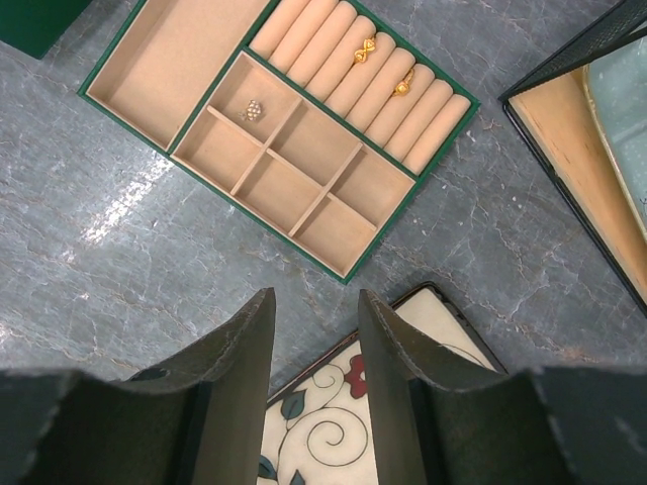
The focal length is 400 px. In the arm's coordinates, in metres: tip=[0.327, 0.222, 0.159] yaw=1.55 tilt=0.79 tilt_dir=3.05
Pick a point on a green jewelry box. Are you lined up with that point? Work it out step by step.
Green jewelry box: pixel (176, 78)
Spot straight below the gripper: (306, 259)
Gap right in the picture ≈ -0.088 m
Gap up in the picture ≈ 0.124 m
Picture right, in the arm's axes = (cos(yaw), sin(yaw)) = (cos(1.55), sin(1.55)) = (0.021, 1.000)
Picture up, in the arm's axes = (-sin(yaw), cos(yaw)) = (-1.000, 0.021)
Move = gap right × picture right + gap up × picture up = -0.088 × (0.021, 1.000) + 0.124 × (-1.000, 0.021) = (-0.126, -0.085) m
Target = tip + move = (0.327, 0.222) + (-0.126, -0.085) = (0.201, 0.137) m
Distance to move = √((-0.126)² + (-0.085)²) = 0.152 m
Lined up (within 0.02 m)? 0.152 ≥ 0.02, so no
